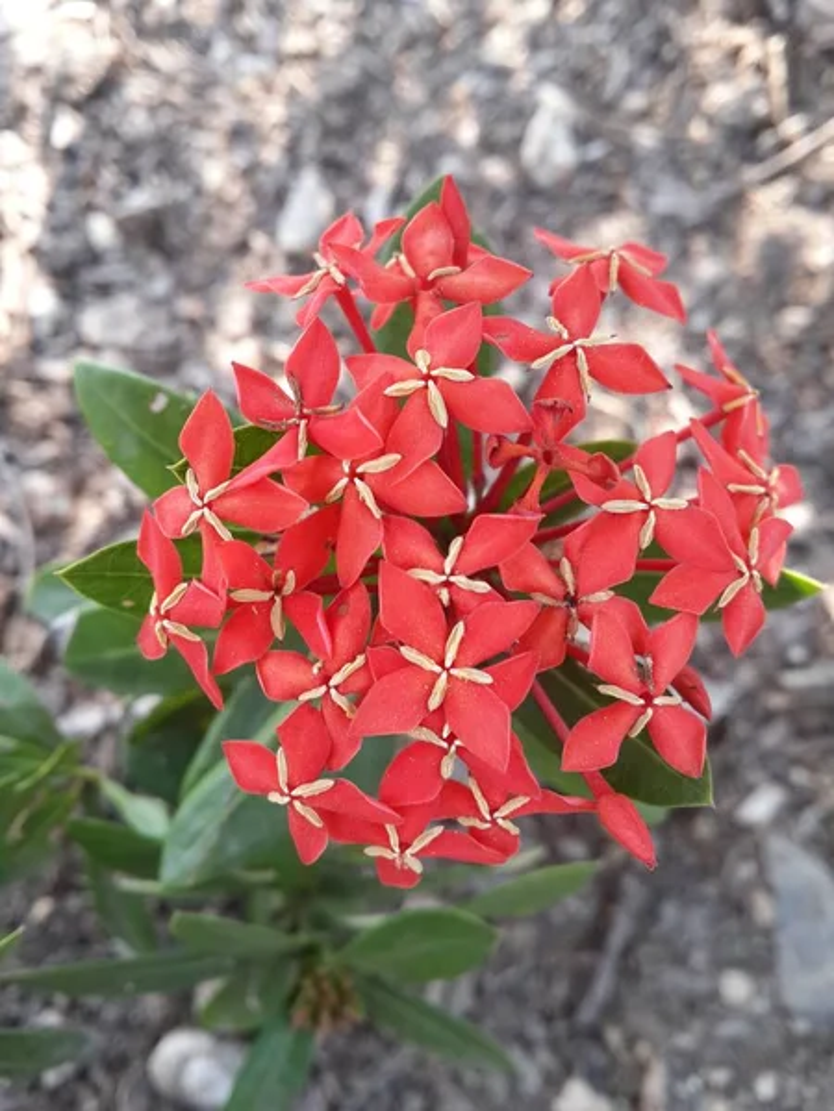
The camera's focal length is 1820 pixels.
Tell me which of the white stone located at (551, 139) and the red ixora flower cluster located at (462, 545) is more distant from the lens.
Answer:
It would be the white stone.
Camera-to-glossy green leaf located at (632, 752) range?
Answer:
The glossy green leaf located at (632, 752) sits about 10.0 in away.
At what distance from the camera does the red petal located at (354, 537) appear?
Answer:
I'd estimate 8.9 in.
The red petal located at (354, 537) — real length?
Answer:
Estimated 0.5 in.
Could you tell me whether the red ixora flower cluster located at (462, 545) would fit into a gap 2 in wide? Answer yes or no.
Answer:
no
